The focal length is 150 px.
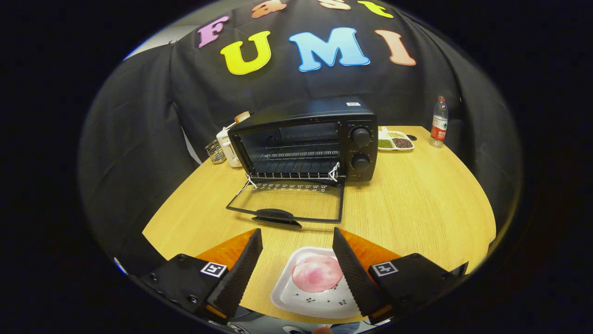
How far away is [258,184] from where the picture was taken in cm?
38.5

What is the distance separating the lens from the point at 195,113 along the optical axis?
759 mm

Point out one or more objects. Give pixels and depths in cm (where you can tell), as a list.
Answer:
- wooden table (417, 204): 24.2 cm
- white tray (296, 297)
- black cloth wall (153, 116)
- toaster oven (305, 139)
- water bottle (439, 121)

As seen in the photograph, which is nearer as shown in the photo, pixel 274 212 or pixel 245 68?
pixel 274 212

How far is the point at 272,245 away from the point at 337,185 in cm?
19.1

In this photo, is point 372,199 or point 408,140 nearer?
point 372,199

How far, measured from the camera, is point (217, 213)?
1.068 ft

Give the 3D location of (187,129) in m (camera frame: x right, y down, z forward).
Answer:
(-0.773, -0.318, 0.764)

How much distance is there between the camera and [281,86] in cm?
62.3

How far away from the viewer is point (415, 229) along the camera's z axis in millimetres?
197

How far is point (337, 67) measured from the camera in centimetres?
51.5

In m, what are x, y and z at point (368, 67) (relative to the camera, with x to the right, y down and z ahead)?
(0.315, -0.550, 0.473)

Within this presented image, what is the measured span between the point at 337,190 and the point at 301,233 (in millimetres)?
138

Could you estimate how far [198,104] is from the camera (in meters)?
0.713

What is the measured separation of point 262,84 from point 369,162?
0.682 metres

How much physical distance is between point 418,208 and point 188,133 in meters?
1.218

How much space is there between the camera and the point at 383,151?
1.412 feet

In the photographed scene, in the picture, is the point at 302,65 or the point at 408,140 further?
the point at 302,65
